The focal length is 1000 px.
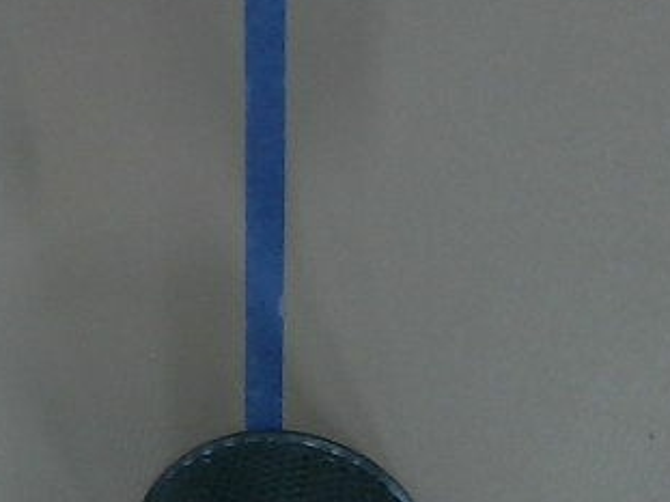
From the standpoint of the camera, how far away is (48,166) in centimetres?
24.9

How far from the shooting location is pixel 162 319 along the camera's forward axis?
25.9 centimetres

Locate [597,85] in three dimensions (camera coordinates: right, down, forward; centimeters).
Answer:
(6.0, -3.9, 23.7)

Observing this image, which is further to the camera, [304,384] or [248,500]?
[304,384]

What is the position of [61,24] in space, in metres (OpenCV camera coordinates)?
(-0.067, -0.056, 0.239)

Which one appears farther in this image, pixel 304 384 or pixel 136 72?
pixel 304 384

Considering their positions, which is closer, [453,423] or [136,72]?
[136,72]

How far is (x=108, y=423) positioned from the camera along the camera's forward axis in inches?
10.58

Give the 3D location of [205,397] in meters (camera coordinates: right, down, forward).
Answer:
(-0.034, 0.038, 0.265)

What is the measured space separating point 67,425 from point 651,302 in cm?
15.2

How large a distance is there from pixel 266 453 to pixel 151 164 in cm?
7.8

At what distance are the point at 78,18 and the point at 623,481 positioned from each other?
178mm

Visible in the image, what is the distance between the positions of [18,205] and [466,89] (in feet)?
0.38

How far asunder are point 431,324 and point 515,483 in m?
0.05

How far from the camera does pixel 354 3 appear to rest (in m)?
0.23

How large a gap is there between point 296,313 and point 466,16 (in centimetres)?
8.4

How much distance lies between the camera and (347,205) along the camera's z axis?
248 millimetres

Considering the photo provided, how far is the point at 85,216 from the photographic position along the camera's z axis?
0.25 m

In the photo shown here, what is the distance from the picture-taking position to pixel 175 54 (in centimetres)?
23.9

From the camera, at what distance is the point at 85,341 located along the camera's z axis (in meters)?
0.26

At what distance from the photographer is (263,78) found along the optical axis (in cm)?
24.0
